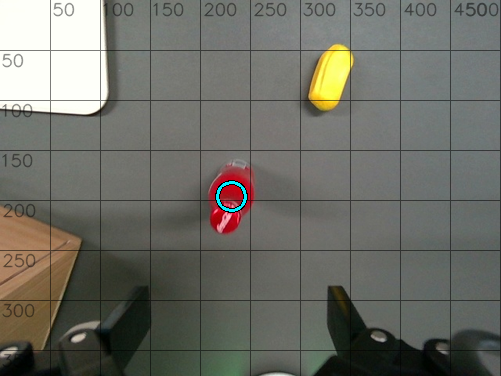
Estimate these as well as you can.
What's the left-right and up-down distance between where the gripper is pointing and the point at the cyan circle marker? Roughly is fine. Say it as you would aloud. Left by one inch and up by one inch.
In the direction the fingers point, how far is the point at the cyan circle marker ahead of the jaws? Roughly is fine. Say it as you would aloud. Six inches.
